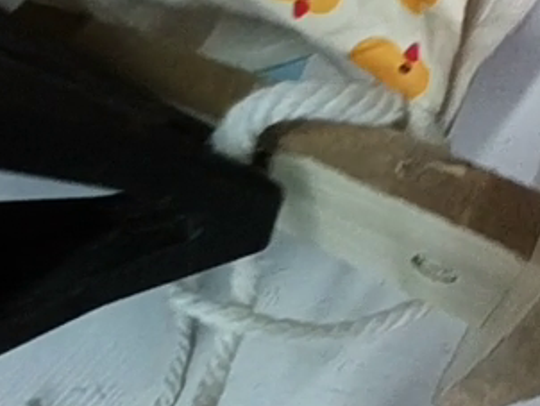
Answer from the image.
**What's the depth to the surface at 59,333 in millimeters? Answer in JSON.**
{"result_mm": 236}

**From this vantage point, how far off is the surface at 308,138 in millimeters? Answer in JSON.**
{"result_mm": 109}

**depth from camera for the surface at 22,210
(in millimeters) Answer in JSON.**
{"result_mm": 112}

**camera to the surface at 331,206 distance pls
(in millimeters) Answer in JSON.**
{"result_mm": 113}

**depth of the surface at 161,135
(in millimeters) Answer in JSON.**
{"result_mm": 94}

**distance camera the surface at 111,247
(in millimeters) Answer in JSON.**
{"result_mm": 104}

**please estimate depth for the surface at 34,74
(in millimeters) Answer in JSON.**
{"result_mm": 84}

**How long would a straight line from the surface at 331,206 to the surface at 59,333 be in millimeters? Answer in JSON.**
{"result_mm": 165}

